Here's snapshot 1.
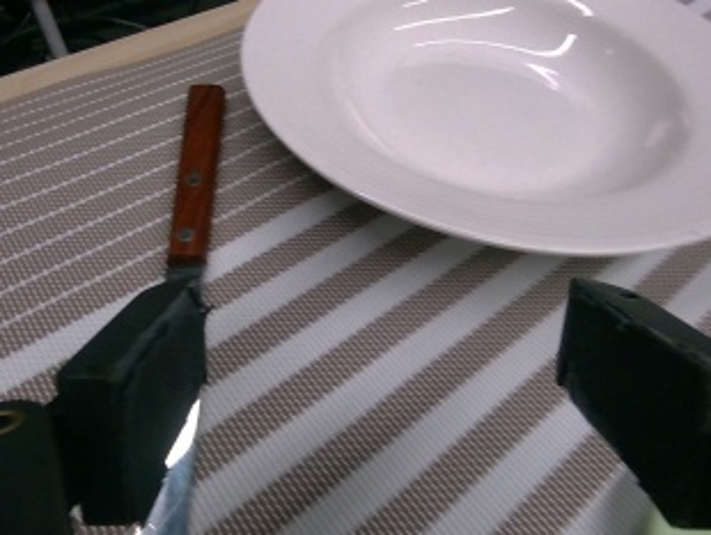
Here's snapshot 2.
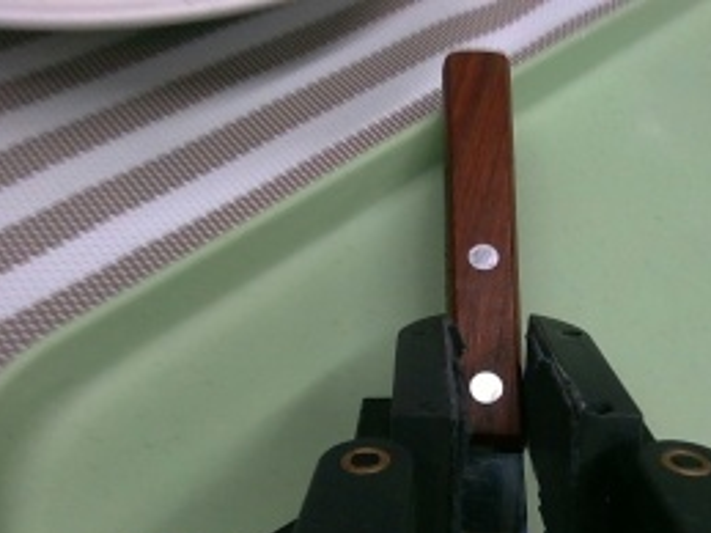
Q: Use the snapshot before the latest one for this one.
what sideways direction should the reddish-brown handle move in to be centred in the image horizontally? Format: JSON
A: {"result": "right"}
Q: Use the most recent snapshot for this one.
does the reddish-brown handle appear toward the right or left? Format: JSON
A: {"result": "right"}
